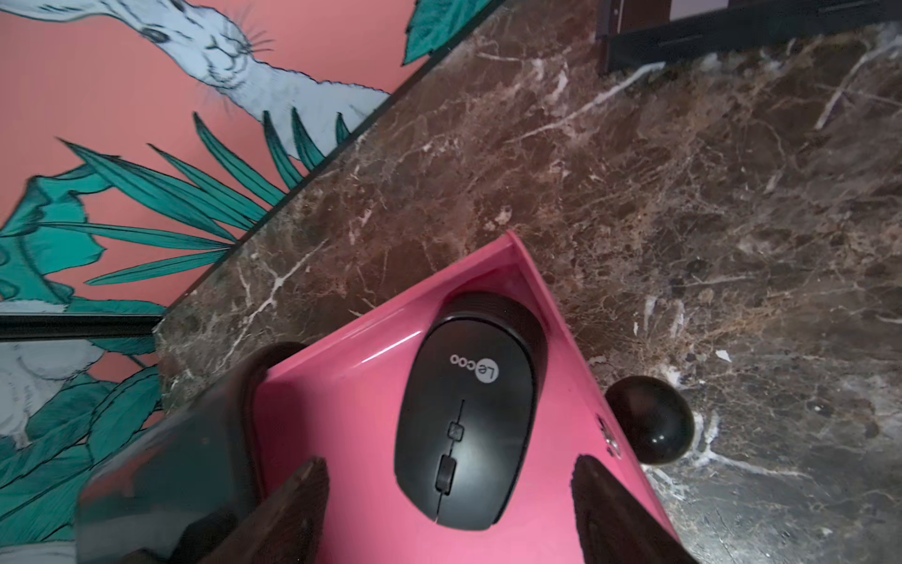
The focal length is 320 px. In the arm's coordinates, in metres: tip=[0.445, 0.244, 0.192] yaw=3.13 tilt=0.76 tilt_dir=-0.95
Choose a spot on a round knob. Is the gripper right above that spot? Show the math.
Round knob: pixel (649, 408)
Going straight down, the gripper lands at: (483, 444)
Error right in the picture: about 0.055 m
Error up in the picture: about 0.014 m
Picture right, in the arm's axes = (cos(yaw), sin(yaw)) = (cos(3.13), sin(3.13)) = (-1.000, 0.012)
Picture up, in the arm's axes = (-sin(yaw), cos(yaw)) = (-0.012, -1.000)
Move = error right * picture right + error up * picture up = 0.055 * (-1.000, 0.012) + 0.014 * (-0.012, -1.000) = (-0.055, -0.013) m
Goal = tip + move = (0.445, 0.244) + (-0.055, -0.013) = (0.390, 0.231) m
Distance to move = sqrt((-0.055)^2 + (-0.013)^2) = 0.057 m
Lined up (within 0.02 m)? 0.057 >= 0.02, so no
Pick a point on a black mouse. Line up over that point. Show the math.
Black mouse: pixel (465, 474)
Going straight down, the gripper lands at: (483, 444)
Error right in the picture: about -0.008 m
Error up in the picture: about -0.011 m
Picture right, in the arm's axes = (cos(yaw), sin(yaw)) = (cos(3.13), sin(3.13)) = (-1.000, 0.012)
Picture up, in the arm's axes = (-sin(yaw), cos(yaw)) = (-0.012, -1.000)
Move = error right * picture right + error up * picture up = -0.008 * (-1.000, 0.012) + (-0.011) * (-0.012, -1.000) = (0.008, 0.011) m
Goal = tip + move = (0.445, 0.244) + (0.008, 0.011) = (0.453, 0.255) m
Distance to move = sqrt(0.008^2 + 0.011^2) = 0.014 m
Lined up before moving (within 0.02 m)? 0.014 < 0.02, so yes
